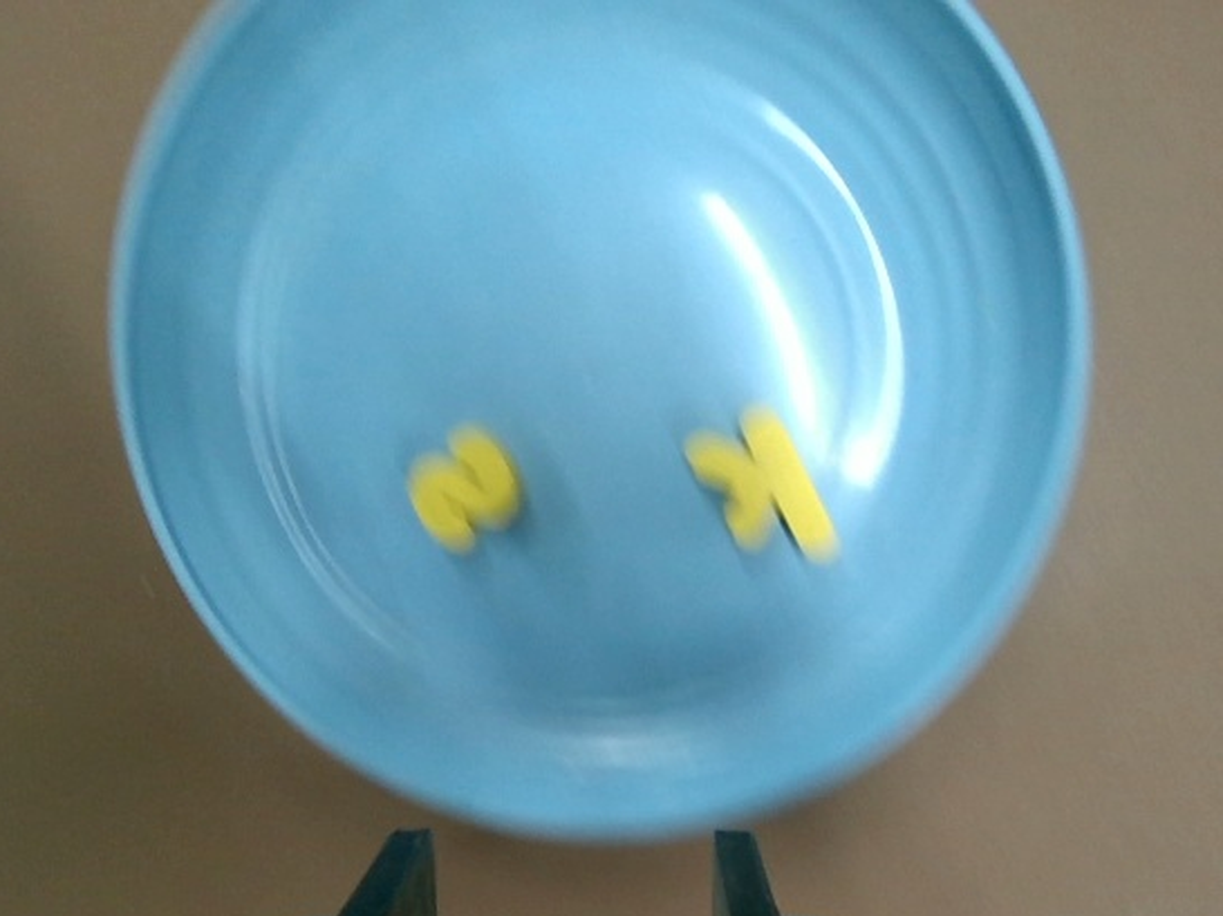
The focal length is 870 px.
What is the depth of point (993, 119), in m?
0.164
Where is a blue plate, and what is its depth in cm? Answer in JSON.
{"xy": [574, 222], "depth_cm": 18.8}
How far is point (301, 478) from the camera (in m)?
0.201
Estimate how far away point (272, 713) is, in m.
0.221
